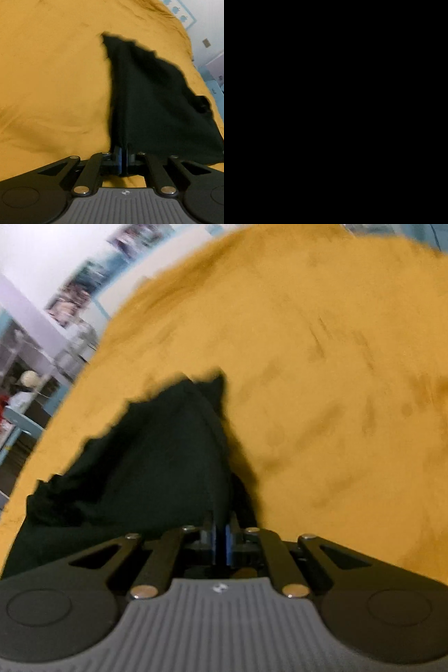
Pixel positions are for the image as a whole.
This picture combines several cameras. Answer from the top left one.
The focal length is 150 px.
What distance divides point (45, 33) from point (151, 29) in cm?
87.0

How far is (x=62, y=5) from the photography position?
261 mm

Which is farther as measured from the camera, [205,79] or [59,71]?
[205,79]

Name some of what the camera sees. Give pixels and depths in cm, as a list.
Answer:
- small grey switch plate (206, 43): 180.2 cm
- mustard-yellow bedspread (35, 74): 13.7 cm

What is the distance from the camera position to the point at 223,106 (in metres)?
1.60

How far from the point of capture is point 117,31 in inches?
15.63

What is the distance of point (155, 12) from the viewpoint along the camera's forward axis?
1.27 metres

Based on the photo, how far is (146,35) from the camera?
2.111 feet

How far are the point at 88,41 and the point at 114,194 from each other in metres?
0.26

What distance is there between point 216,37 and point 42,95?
2.56 meters

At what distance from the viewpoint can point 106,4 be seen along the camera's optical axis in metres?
0.52

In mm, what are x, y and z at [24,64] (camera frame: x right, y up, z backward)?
(-94, 49, -131)

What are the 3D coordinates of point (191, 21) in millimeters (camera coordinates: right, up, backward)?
(1084, 1283, -1581)

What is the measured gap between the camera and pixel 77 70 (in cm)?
19.1

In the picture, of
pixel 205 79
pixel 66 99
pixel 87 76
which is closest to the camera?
pixel 66 99

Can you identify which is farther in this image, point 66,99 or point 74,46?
point 74,46

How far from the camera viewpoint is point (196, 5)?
4.499 feet

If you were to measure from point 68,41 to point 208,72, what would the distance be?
2.46 meters
